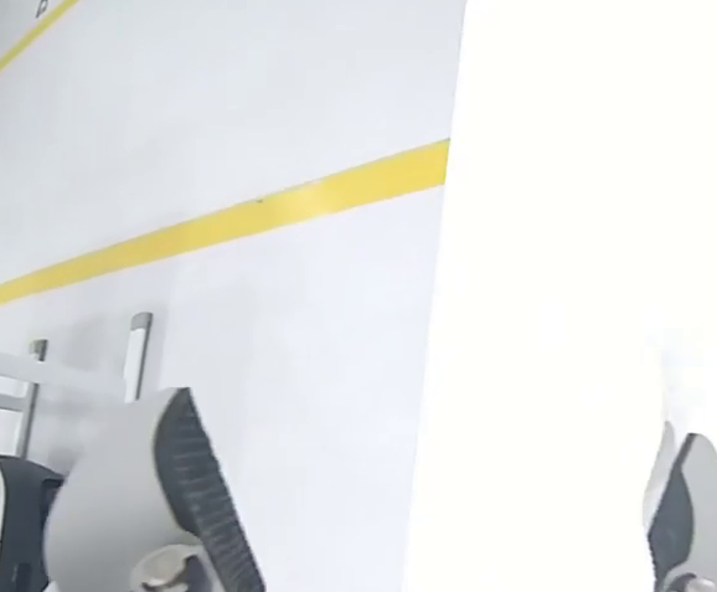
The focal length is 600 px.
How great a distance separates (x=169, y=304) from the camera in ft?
5.928

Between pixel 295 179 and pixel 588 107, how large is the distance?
4.238ft

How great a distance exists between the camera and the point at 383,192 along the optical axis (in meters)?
1.390

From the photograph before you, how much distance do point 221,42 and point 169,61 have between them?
0.921 ft

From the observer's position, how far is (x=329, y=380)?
1.309 m

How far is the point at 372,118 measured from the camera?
4.904 ft

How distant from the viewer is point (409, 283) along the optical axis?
1252mm

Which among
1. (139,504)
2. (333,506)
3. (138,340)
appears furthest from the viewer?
(138,340)

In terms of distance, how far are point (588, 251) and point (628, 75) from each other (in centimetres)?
10.5

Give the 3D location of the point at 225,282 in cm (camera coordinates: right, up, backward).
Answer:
(-34.7, 3.0, -166.5)

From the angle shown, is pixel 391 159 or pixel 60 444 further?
pixel 60 444

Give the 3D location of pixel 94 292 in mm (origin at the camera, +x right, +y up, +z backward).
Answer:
(-862, 4, -2111)

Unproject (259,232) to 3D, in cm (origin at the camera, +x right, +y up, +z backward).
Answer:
(-24.8, 15.4, -163.4)

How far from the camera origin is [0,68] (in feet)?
11.410

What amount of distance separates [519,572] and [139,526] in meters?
0.251

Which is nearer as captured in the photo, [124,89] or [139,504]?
[139,504]

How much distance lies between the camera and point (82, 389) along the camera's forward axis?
1936 millimetres

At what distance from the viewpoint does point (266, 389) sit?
4.699ft

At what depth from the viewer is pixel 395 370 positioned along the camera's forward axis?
47.29 inches

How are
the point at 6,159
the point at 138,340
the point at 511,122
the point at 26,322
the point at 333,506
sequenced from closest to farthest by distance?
the point at 511,122, the point at 333,506, the point at 138,340, the point at 26,322, the point at 6,159

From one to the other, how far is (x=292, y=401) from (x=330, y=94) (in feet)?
2.550

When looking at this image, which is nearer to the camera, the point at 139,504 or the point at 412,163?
the point at 139,504

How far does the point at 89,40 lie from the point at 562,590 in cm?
301.7
